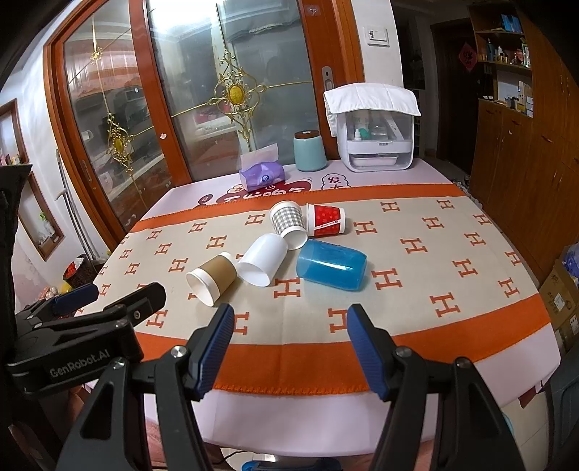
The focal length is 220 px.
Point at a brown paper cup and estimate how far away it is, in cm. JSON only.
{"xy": [210, 280], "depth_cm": 34.0}
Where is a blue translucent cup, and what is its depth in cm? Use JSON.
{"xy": [326, 263], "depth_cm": 33.9}
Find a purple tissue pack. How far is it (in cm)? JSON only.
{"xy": [264, 174], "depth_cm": 68.4}
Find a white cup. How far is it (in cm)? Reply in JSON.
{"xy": [258, 267], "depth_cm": 35.5}
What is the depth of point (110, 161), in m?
1.134
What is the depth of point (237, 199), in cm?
67.5
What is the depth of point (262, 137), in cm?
81.6
